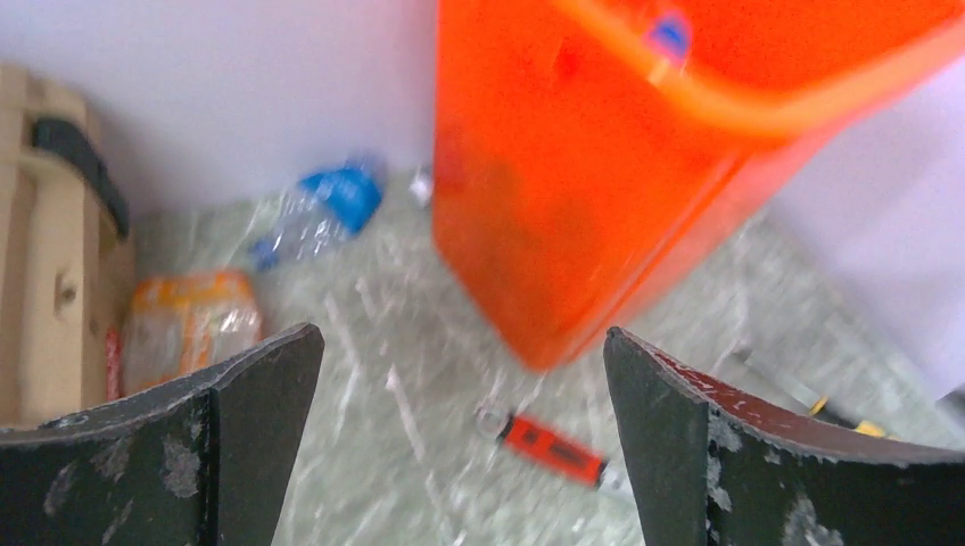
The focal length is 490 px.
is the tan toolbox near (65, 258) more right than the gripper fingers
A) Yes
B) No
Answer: B
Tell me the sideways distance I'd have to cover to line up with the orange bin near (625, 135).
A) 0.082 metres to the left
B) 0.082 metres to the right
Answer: B
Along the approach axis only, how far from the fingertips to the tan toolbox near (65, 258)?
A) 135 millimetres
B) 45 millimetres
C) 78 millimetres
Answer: A
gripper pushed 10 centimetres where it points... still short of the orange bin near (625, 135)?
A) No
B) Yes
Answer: B
